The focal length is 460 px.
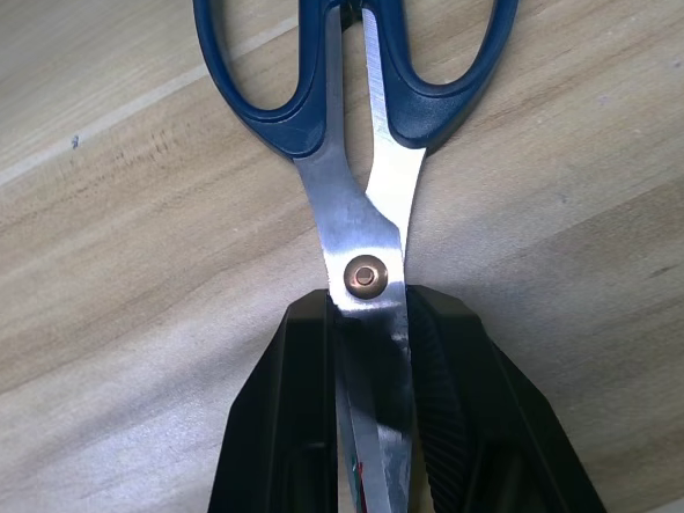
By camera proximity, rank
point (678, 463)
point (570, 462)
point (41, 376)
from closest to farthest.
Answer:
point (570, 462) < point (678, 463) < point (41, 376)

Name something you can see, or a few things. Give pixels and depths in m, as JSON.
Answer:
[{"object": "long steel scissors", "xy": [362, 211], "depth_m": 0.101}]

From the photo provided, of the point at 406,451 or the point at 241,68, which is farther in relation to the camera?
the point at 241,68

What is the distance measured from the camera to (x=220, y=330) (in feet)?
0.362

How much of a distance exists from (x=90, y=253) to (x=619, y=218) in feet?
0.426

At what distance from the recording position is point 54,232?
0.123 metres

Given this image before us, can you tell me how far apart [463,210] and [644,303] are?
1.67 inches

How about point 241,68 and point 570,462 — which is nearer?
point 570,462

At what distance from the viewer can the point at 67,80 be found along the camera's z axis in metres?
0.129

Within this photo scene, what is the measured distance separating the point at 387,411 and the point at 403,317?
2.0 cm

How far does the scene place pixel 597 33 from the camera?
0.104m

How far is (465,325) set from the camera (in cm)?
7.8

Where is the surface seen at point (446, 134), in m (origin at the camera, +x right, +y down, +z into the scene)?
(0.023, -0.027, 0.102)

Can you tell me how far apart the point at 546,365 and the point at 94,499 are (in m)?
0.113

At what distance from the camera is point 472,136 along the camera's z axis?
106 mm

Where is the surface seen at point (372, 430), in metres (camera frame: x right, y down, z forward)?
(0.006, 0.036, 0.094)

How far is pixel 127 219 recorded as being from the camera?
0.119 meters

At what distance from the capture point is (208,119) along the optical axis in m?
0.119
